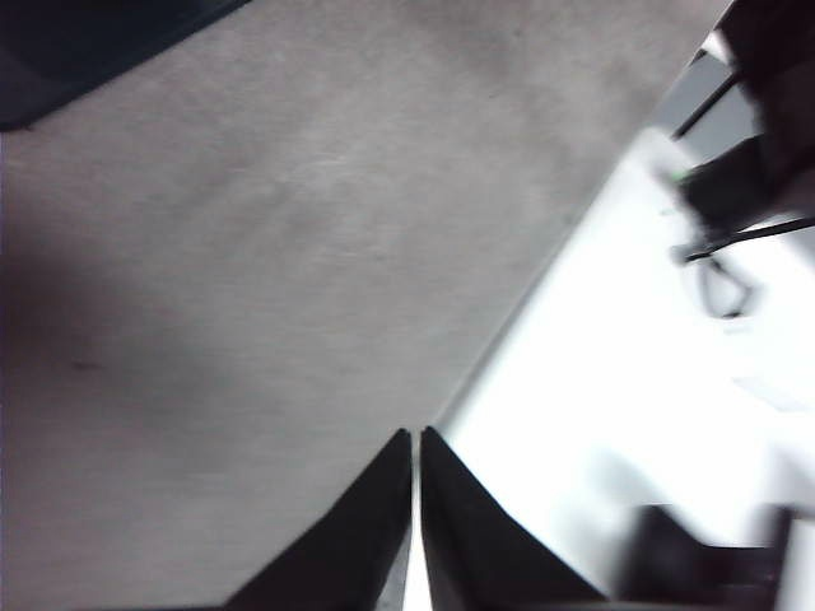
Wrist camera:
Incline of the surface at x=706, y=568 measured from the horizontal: 60 degrees
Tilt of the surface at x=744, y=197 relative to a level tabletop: 84 degrees
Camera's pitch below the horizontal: 61 degrees
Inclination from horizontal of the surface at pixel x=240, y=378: 0 degrees
